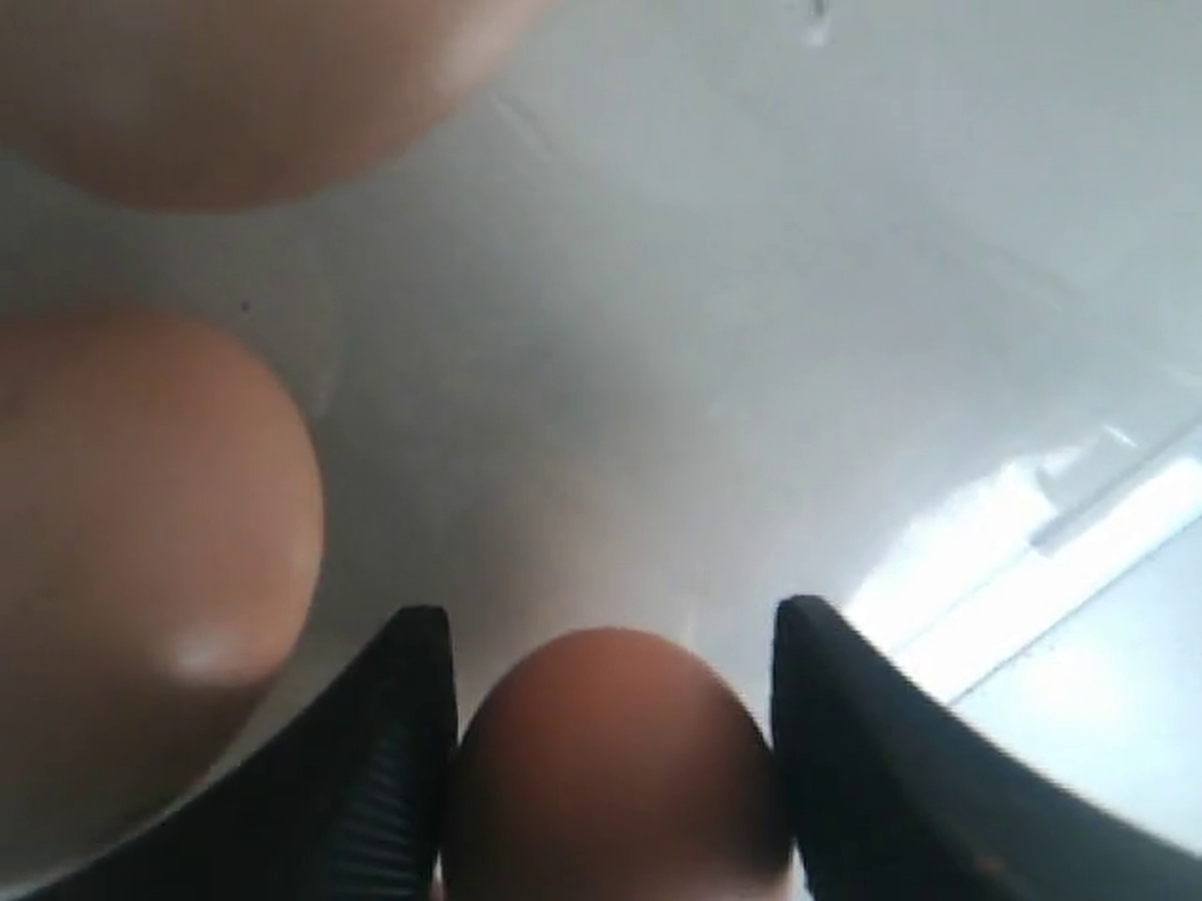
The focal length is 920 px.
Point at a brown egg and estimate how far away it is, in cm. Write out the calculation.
Location: (615, 778)
Opposite edges: (457, 764), (772, 764)
Apparent size = 772 − 457 = 315 px
True size ≈ 3.6 cm
Depth = focal length × true size / apparent size = 920 × 3.6 / 315 = 10.5 cm
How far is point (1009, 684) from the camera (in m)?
0.17
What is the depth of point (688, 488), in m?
0.13
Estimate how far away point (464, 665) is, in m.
0.14
